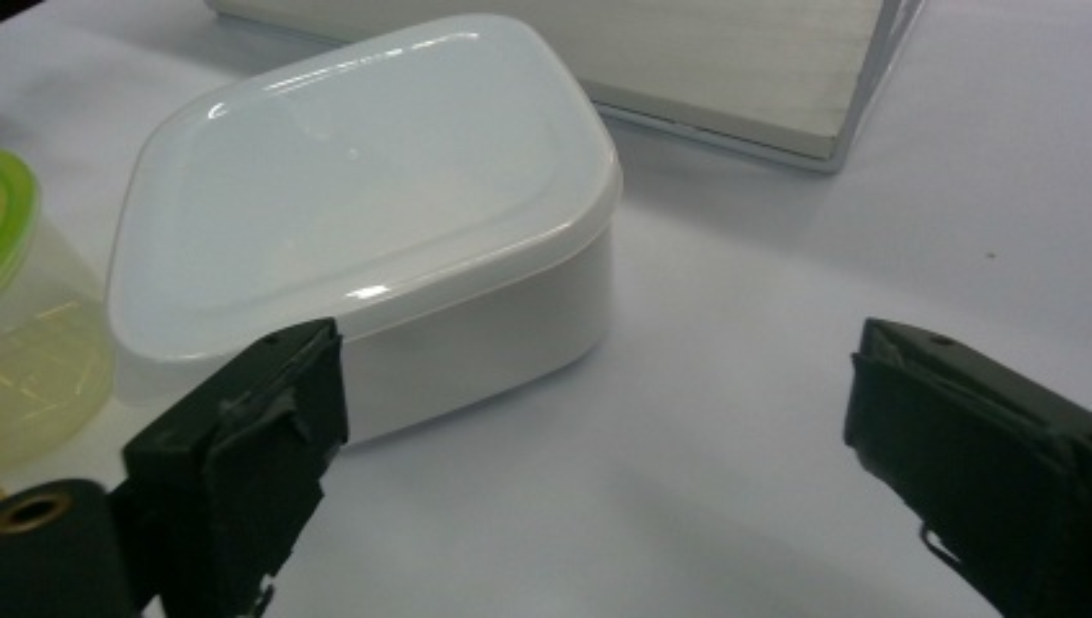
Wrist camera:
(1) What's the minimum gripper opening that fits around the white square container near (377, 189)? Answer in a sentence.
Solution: The breadth of the white square container near (377, 189) is about 11.9 cm.
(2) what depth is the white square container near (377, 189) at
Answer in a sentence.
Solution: From where the picture was taken, the white square container near (377, 189) is about 14.0 cm away.
